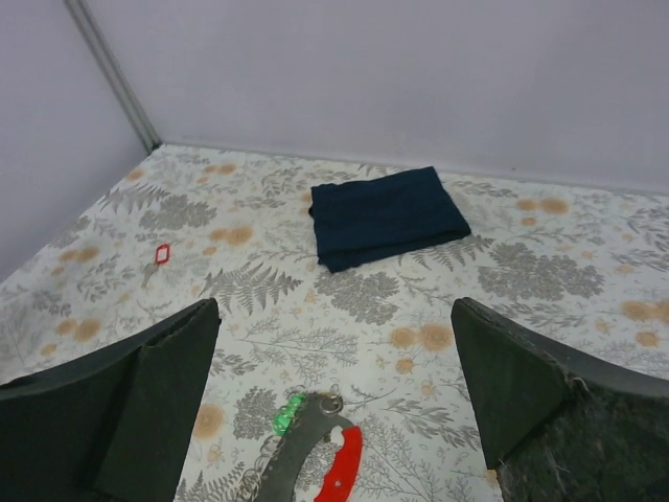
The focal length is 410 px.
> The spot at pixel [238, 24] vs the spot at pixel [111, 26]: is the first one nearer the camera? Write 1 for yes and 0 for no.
1
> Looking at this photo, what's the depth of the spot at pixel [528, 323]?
about 49.4 centimeters
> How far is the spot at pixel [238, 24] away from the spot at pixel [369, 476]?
about 71.3 centimeters
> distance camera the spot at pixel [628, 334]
about 46.5 centimeters
